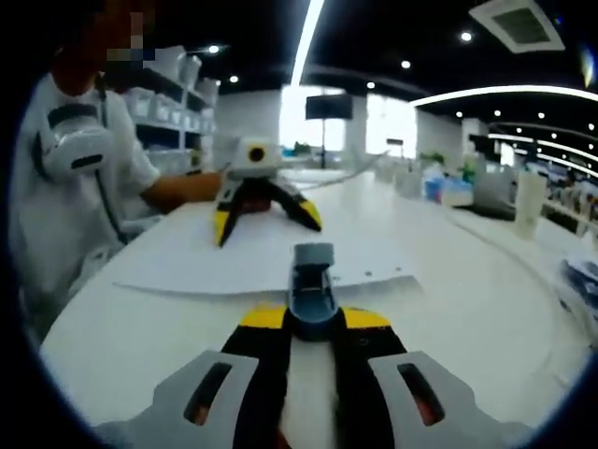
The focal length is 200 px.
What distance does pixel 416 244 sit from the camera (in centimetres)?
22.1

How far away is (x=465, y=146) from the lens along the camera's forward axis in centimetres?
398.3

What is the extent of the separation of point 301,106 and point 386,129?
214.6 centimetres

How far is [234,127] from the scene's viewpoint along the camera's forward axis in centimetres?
410.2

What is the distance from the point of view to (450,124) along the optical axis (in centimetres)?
425.1

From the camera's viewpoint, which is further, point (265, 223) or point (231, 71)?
point (231, 71)

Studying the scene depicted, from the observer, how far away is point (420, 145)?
4.424 meters

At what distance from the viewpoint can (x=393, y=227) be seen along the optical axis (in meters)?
0.276

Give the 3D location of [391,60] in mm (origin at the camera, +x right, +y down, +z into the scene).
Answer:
(1566, -2999, 2655)

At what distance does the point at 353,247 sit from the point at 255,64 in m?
4.362

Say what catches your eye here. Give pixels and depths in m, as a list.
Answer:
- blue punch (312, 281): 0.116 m
- paper (261, 259): 0.188 m

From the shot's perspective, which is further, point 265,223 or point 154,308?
point 265,223

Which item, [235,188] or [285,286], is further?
[235,188]

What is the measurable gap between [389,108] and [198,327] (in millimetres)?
5399

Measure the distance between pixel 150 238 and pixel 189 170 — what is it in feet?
8.156

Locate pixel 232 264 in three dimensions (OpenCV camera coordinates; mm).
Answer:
(-74, 45, 177)

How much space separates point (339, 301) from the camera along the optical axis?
134 millimetres

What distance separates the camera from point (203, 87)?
8.623 ft
